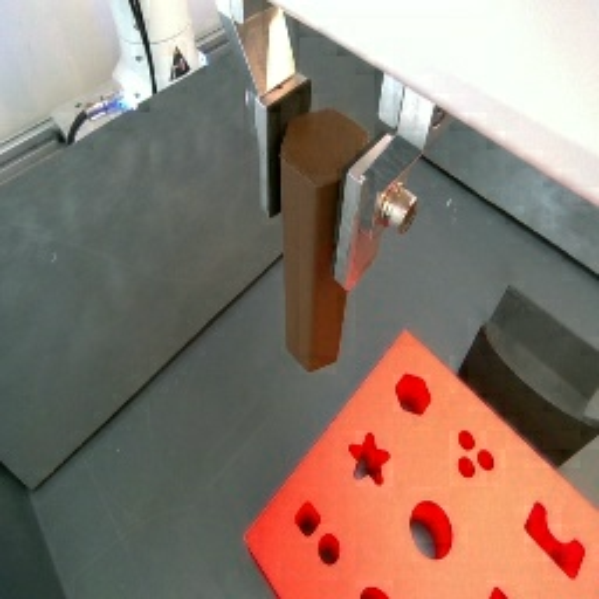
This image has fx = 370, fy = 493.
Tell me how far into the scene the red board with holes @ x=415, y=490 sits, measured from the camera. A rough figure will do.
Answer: 13 in
